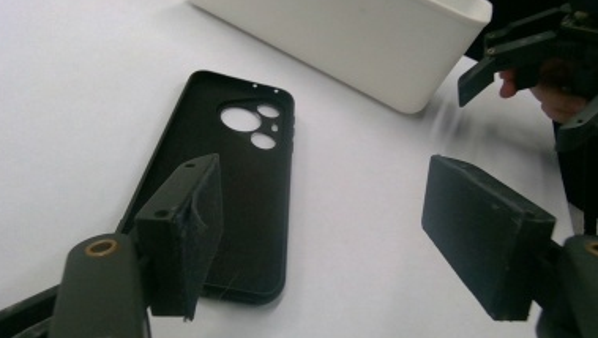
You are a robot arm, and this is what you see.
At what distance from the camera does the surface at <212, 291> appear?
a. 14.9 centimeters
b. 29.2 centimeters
a.

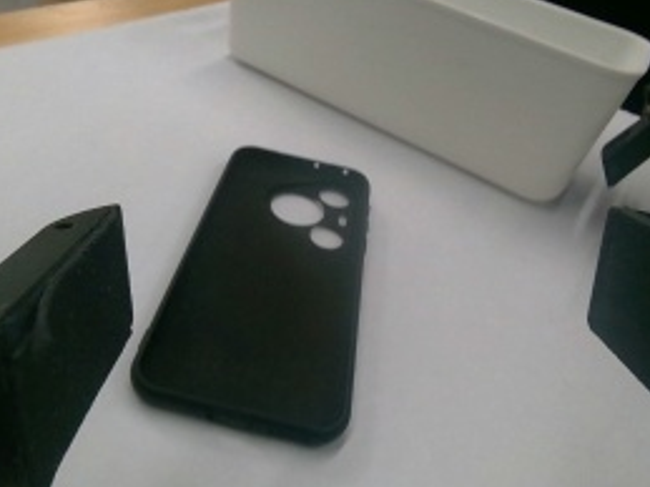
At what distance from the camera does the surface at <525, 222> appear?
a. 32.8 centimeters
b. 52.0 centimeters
a.

